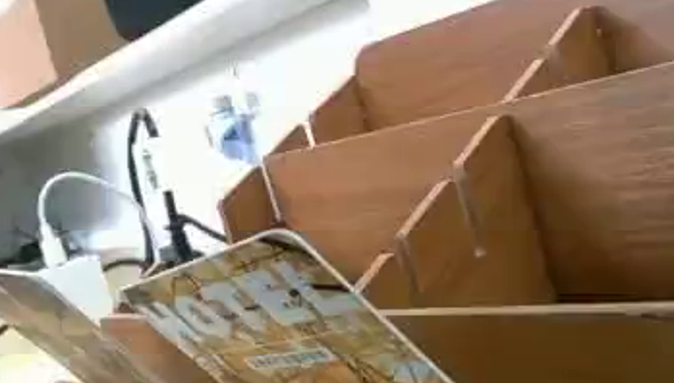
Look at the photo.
Input: Farther one, pixel (634, 120) or pixel (669, 24)?
1. pixel (669, 24) 2. pixel (634, 120)
Output: 1
Input: How far are pixel (412, 45) and pixel (634, 120) from each other?
1. 116 millimetres 2. 209 millimetres 3. 65 millimetres 4. 36 millimetres
Output: 1
Input: checking depth order, pixel (381, 163) or pixel (661, 149) nearer the camera?
1. pixel (661, 149) 2. pixel (381, 163)
Output: 1
Input: how far away is pixel (412, 45) from the camera in this shot
1. 492 millimetres 2. 296 millimetres
Output: 2
Input: Give the depth of pixel (574, 322) relative to the camera.
1. 276 millimetres 2. 132 millimetres
Output: 2
Input: Checking: how far is pixel (381, 163) from pixel (495, 294)?
1. 94 millimetres 2. 40 millimetres 3. 145 millimetres 4. 61 millimetres
Output: 4
Input: At what distance from the camera does pixel (495, 294) appear?
1. 202 millimetres 2. 54 millimetres 3. 104 millimetres 4. 393 millimetres
Output: 1
